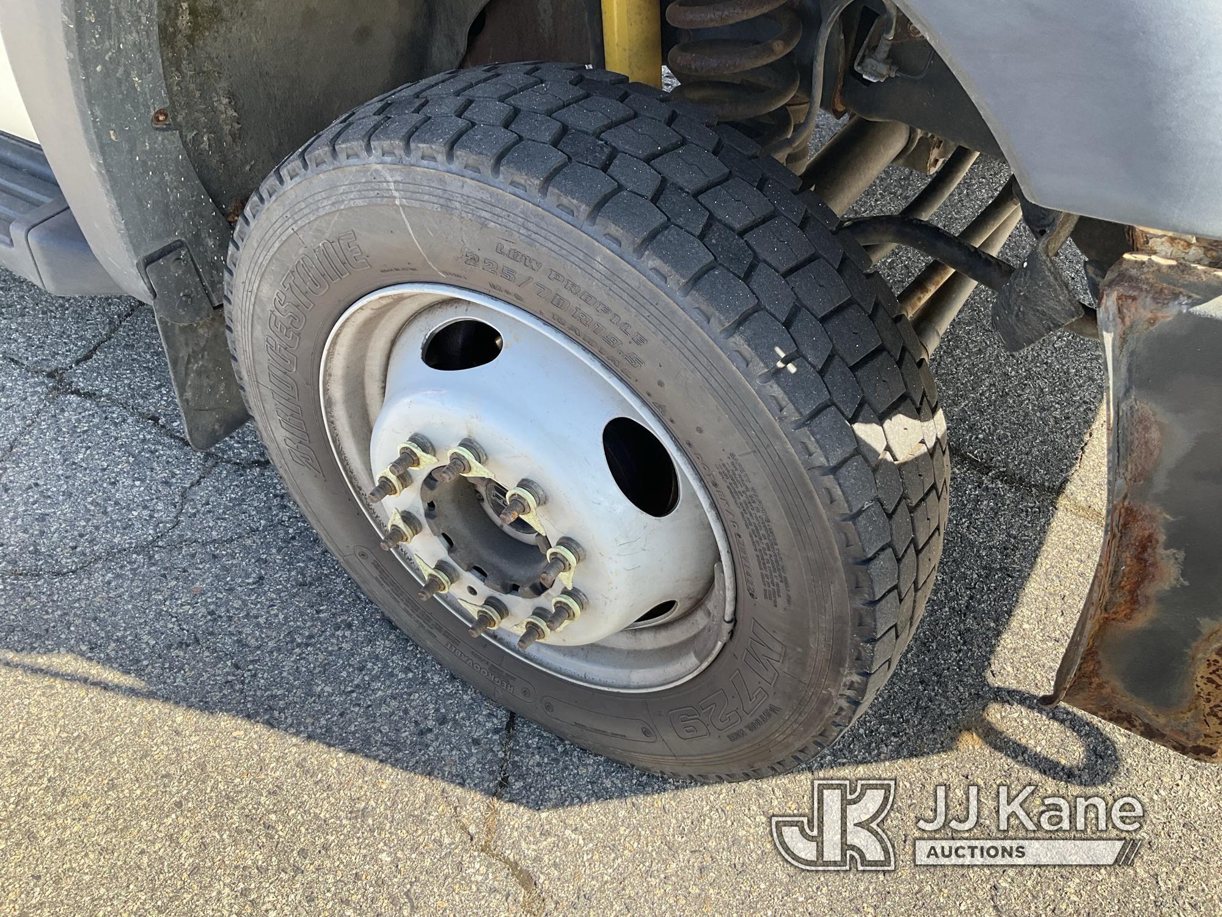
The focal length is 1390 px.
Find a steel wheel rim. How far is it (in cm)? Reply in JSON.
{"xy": [377, 423], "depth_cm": 150.5}
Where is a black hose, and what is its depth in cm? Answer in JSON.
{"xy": [931, 246], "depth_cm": 149.3}
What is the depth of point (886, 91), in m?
1.500
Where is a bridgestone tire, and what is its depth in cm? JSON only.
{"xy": [671, 332], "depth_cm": 124.4}
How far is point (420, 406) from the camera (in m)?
1.455
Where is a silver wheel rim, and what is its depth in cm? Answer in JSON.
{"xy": [555, 460], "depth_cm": 139.7}
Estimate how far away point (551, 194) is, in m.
1.248
